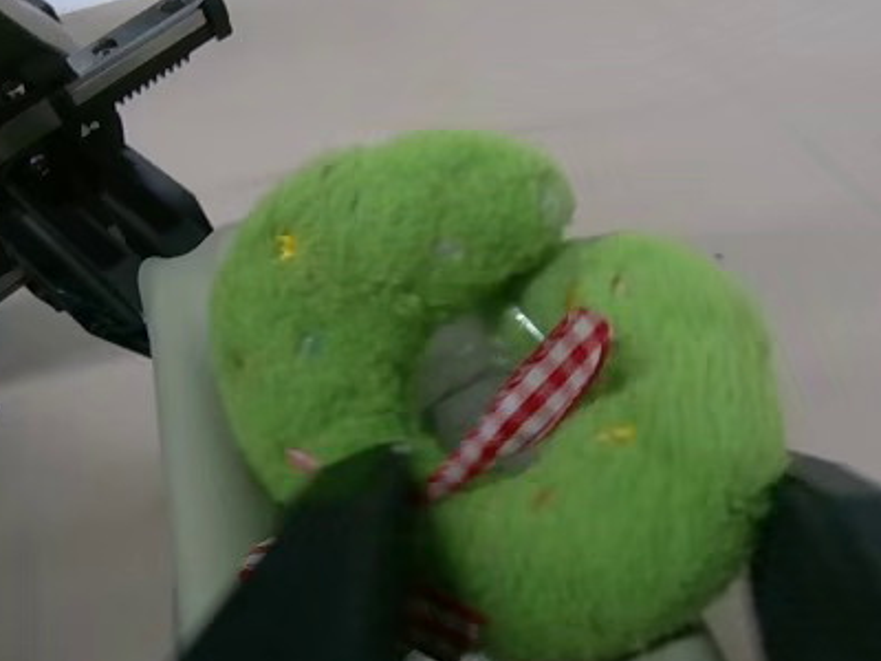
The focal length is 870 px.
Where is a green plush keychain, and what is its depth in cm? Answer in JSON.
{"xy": [595, 547], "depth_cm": 9.1}
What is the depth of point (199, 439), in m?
0.12
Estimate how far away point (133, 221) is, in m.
0.18
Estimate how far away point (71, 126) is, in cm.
18.7
